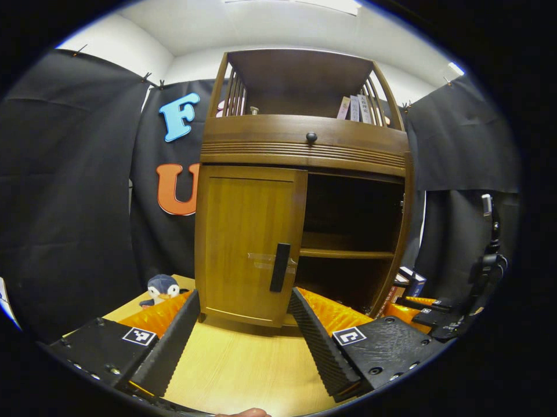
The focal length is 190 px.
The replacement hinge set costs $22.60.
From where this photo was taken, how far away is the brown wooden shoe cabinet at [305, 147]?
16.3 inches

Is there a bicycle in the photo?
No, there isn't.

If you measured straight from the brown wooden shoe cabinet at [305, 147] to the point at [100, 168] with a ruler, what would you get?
35.2 inches

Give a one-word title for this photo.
Furniture

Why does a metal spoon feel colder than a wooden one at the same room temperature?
Metal conducts heat away from your hand faster than wood does.

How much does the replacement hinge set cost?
$22.60

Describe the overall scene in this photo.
A brown wooden cabinet stands in front of black curtains, with one lower door closed and the space beside it open. Two dark gripper fingers with orange parts reach in from the bottom, and a penguin plush sits to the left. Large blue and orange letters hang on the curtain behind.

